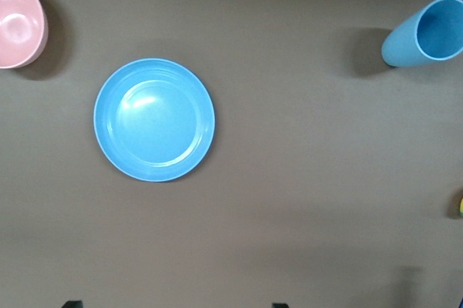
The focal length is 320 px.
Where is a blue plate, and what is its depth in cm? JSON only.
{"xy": [154, 110], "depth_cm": 53.5}
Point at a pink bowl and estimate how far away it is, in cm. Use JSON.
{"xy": [0, 30], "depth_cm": 50.5}
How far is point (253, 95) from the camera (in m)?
0.54
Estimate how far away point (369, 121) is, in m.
0.55
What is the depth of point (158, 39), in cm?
52.1
